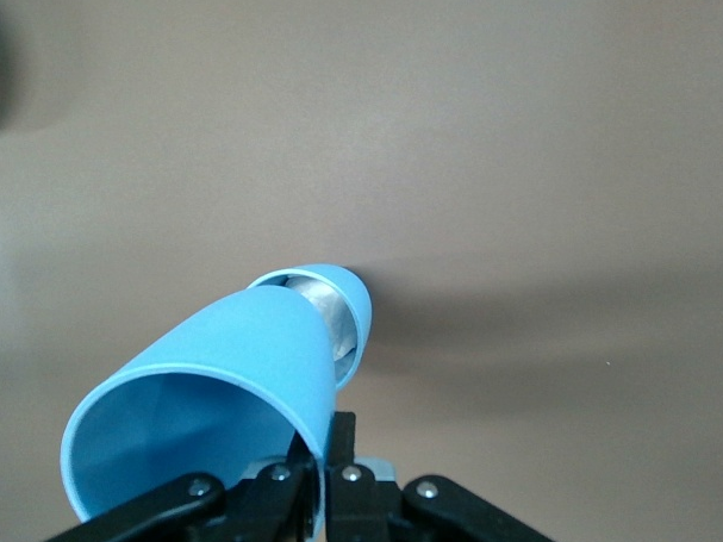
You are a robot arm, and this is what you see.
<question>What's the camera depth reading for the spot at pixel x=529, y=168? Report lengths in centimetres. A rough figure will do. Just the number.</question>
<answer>33</answer>
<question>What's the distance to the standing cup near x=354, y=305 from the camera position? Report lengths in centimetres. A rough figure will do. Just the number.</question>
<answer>28</answer>
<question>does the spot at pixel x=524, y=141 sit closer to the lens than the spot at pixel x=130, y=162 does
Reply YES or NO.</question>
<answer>YES</answer>
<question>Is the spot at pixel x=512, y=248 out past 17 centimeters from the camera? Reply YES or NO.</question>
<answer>YES</answer>
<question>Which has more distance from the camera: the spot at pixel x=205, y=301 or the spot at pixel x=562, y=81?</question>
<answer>spot at pixel x=205, y=301</answer>
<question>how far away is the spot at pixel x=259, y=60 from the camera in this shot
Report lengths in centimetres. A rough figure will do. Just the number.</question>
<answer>35</answer>
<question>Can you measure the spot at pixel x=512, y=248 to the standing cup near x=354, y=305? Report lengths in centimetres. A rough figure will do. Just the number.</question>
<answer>13</answer>
